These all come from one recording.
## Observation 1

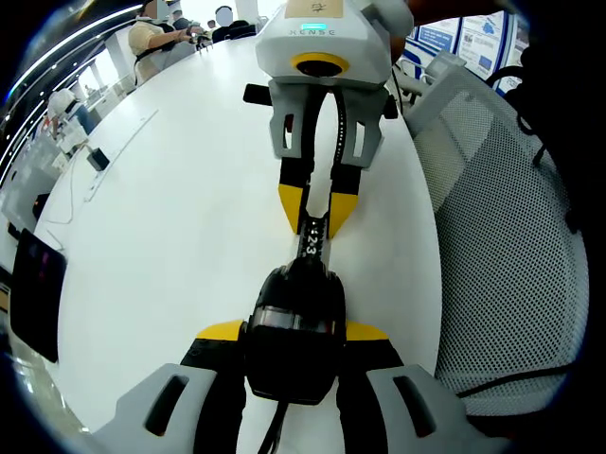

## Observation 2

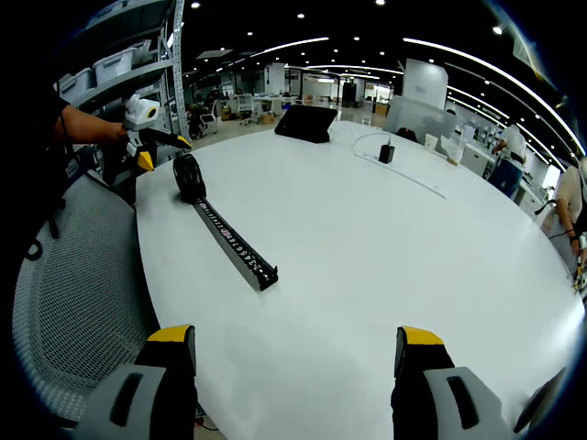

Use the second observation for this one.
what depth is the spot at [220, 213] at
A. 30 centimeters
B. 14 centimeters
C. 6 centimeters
A. 30 centimeters
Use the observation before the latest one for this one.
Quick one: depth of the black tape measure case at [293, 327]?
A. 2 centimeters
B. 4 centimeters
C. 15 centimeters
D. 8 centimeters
D. 8 centimeters
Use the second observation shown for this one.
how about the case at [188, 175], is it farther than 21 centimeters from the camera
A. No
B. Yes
B. Yes
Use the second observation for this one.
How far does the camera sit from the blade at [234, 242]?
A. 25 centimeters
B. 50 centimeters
A. 25 centimeters
